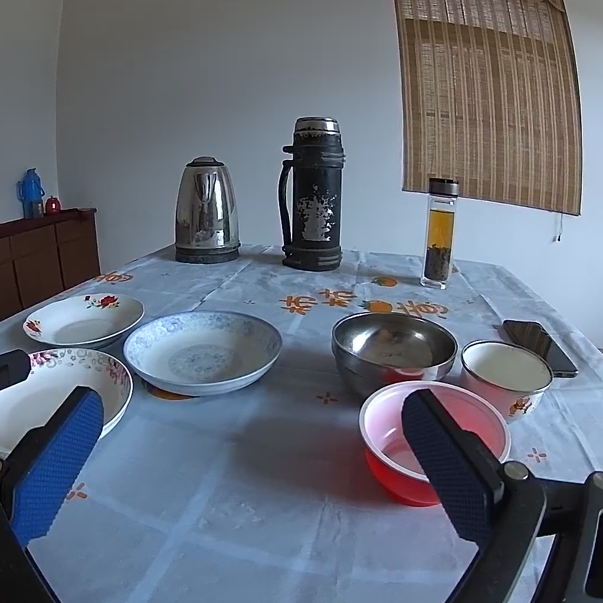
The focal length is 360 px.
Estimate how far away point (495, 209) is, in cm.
168.1
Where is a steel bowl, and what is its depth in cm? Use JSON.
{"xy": [376, 349], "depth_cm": 36.6}
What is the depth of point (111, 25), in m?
2.079
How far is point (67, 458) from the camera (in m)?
0.083
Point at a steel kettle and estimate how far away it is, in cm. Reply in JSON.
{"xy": [206, 210], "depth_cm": 83.0}
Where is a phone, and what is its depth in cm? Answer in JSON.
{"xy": [530, 336], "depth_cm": 42.0}
